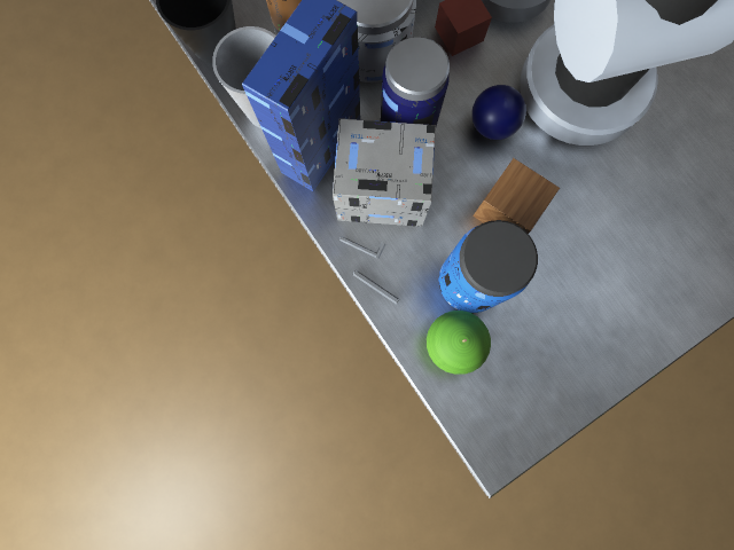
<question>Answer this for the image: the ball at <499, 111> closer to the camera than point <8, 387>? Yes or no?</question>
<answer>Yes.</answer>
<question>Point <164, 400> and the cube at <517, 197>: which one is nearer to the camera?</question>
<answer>The cube at <517, 197>.</answer>
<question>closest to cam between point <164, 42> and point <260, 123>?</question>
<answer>Point <260, 123>.</answer>
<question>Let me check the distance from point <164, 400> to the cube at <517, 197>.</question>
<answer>103.3 centimetres.</answer>
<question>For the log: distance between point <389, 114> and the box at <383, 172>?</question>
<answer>6.7 centimetres.</answer>
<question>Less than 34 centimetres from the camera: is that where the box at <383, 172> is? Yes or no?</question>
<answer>No.</answer>
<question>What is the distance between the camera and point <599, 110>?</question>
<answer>55.7 centimetres.</answer>
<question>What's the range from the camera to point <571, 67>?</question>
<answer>49.4 centimetres.</answer>
